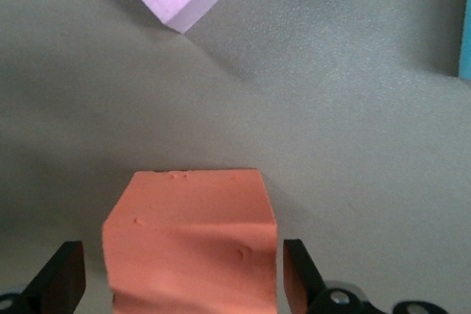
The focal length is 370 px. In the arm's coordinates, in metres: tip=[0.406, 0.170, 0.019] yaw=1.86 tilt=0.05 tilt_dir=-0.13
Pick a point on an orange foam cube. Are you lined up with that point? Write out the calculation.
Orange foam cube: pixel (187, 235)
Going straight down, the gripper lands at: (184, 248)
Error right in the image ≈ 0.005 m
Error up in the image ≈ 0.027 m
Image right, in the arm's axes = (cos(yaw), sin(yaw)) = (cos(1.86), sin(1.86)) = (-0.285, 0.958)
Image up, in the arm's axes = (-sin(yaw), cos(yaw)) = (-0.958, -0.285)
Move = error right × image right + error up × image up = 0.005 × (-0.285, 0.958) + 0.027 × (-0.958, -0.285) = (-0.027, -0.003) m
Goal = tip + move = (0.406, 0.170) + (-0.027, -0.003) = (0.379, 0.167) m
Length of the move = √((-0.027)² + (-0.003)²) = 0.027 m
Lined up (within 0.02 m)? 0.027 ≥ 0.02, so no
